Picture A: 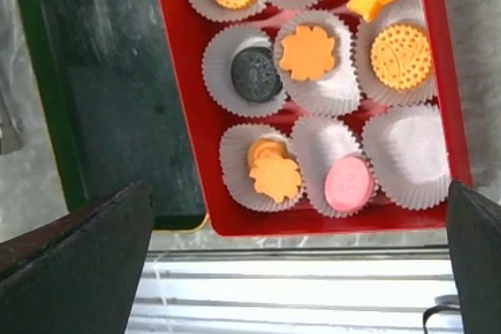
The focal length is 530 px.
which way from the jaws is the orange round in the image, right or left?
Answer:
right
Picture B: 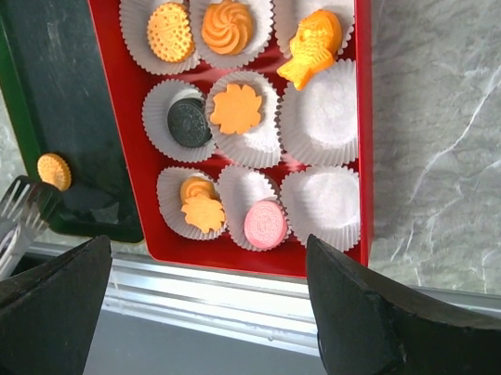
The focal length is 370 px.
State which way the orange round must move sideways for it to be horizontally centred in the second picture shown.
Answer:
right
